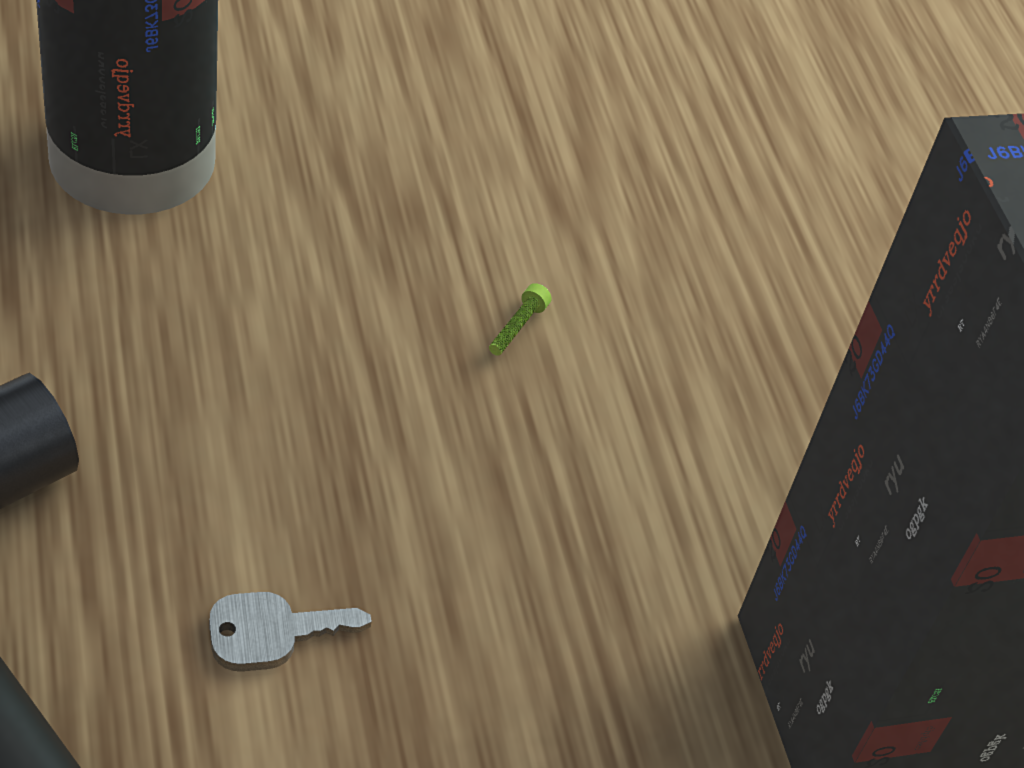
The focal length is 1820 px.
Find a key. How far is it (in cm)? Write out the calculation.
Position in the image: (271, 629)
Edges: (210, 634), (370, 622)
Size in the image = √((370 - 210)² + (634 - 622)²) = 160 px
Real size ≈ 3.8 cm
Depth = focal length × real size / size in the image = 1820 × 3.8 / 160 = 43.2 cm
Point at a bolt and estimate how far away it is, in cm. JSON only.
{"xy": [531, 305], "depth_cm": 50.1}
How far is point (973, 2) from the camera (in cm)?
63.1
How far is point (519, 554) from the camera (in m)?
0.453
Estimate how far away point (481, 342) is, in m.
0.497
